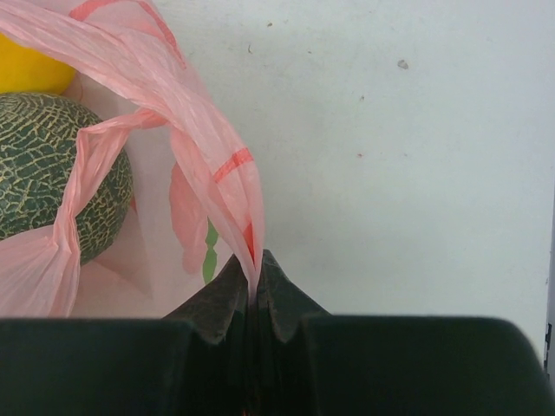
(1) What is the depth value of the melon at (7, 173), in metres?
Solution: 0.20 metres
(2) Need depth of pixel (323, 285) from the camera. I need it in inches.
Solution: 14 inches
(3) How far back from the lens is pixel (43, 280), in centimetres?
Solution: 18 centimetres
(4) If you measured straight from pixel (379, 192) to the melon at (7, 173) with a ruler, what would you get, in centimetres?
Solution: 29 centimetres
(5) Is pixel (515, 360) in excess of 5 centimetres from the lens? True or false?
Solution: false
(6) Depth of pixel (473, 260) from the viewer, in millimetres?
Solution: 386 millimetres
